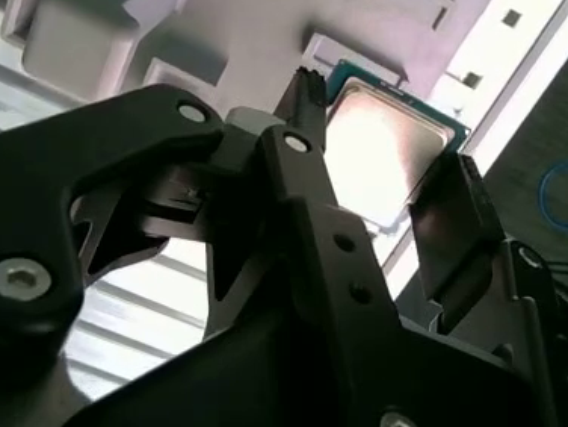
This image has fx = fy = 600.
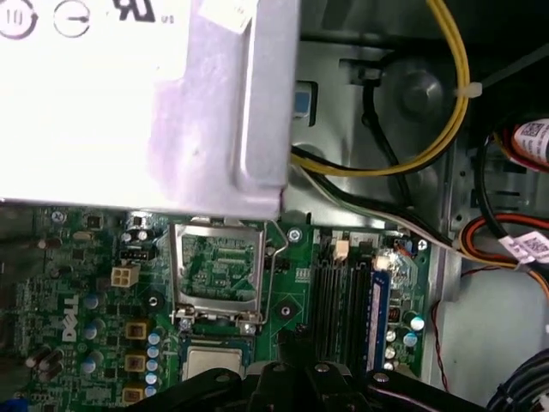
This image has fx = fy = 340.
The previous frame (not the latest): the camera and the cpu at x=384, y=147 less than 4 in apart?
no
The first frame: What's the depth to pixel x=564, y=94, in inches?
46.6 in
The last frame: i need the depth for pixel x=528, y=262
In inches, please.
5.1 in
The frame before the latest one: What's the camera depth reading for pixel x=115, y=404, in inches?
2.5 in
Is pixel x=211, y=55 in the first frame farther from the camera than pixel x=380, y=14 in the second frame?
yes
